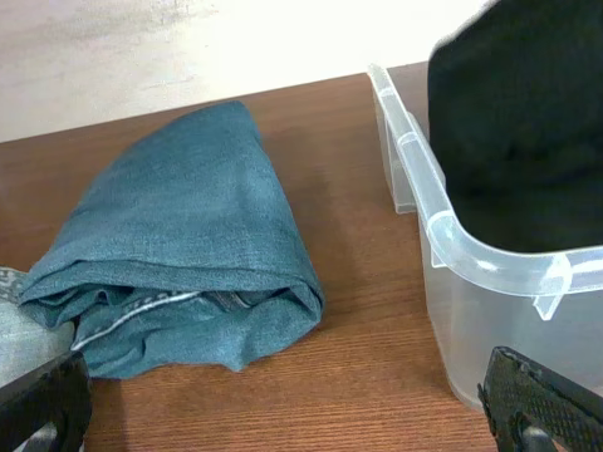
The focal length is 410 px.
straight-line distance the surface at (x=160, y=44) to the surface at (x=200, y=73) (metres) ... 0.06
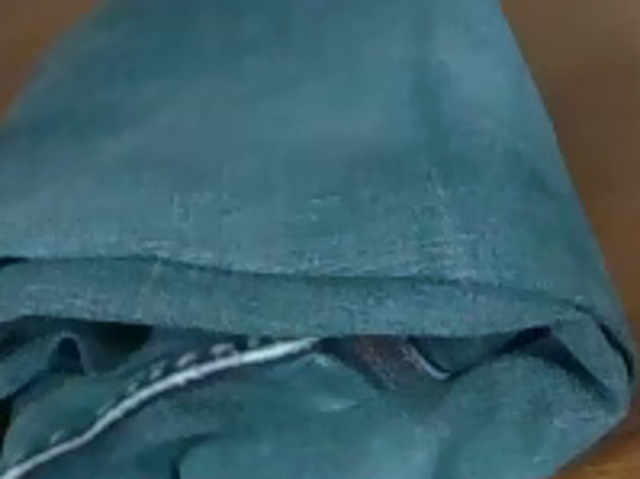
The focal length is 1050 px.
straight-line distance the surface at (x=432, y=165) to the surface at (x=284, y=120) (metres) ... 0.05
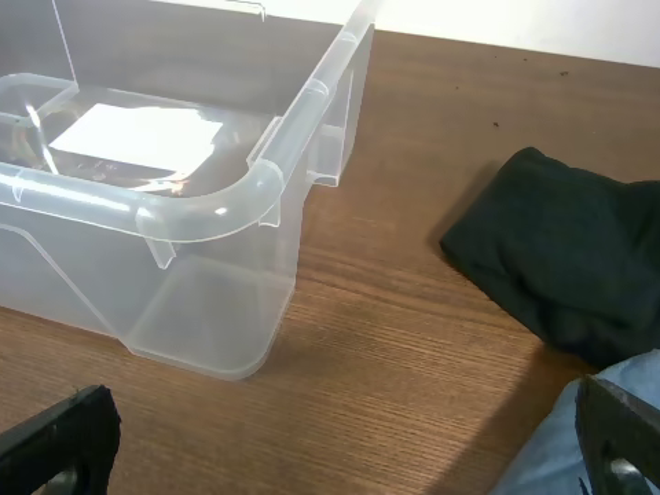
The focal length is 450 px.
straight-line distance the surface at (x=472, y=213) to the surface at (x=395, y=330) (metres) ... 0.10
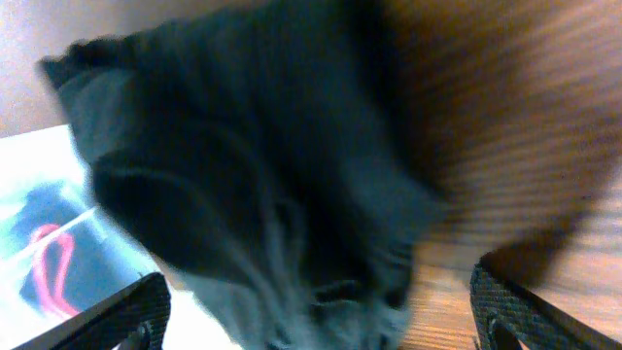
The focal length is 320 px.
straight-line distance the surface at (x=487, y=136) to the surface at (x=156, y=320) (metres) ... 0.10
